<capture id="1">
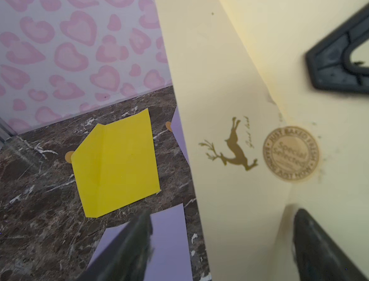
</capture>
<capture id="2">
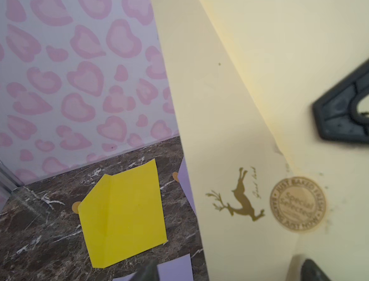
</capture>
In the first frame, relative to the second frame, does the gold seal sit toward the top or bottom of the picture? top
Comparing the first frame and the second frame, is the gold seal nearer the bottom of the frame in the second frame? yes
